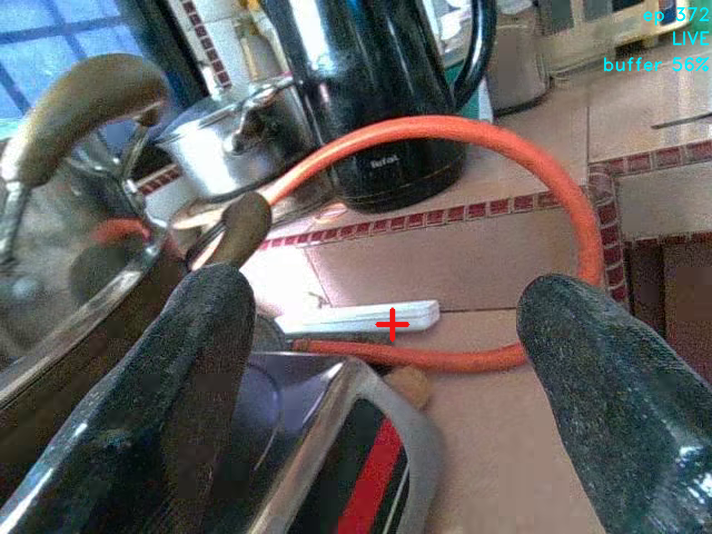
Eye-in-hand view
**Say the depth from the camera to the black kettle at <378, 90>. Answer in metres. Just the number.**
0.412

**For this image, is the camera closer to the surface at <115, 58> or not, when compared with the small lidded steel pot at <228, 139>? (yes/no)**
yes

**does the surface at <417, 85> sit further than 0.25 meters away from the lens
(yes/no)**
yes

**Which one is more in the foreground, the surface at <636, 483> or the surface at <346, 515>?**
surface at <636, 483>

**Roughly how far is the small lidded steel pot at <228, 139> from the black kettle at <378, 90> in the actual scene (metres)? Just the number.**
0.203

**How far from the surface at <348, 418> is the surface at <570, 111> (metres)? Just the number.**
0.471

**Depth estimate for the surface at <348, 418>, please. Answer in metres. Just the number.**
0.257

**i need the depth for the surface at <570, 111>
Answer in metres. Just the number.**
0.533

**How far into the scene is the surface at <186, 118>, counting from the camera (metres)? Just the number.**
0.539

